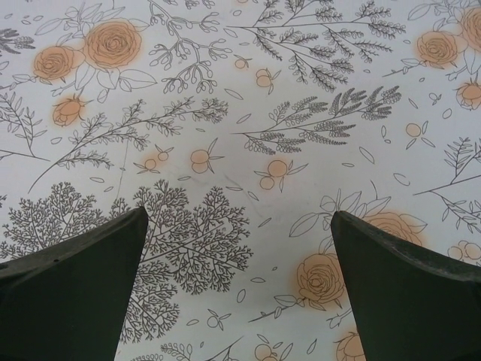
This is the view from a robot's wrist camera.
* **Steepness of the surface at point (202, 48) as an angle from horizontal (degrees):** 0
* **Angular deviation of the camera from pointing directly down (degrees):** 14
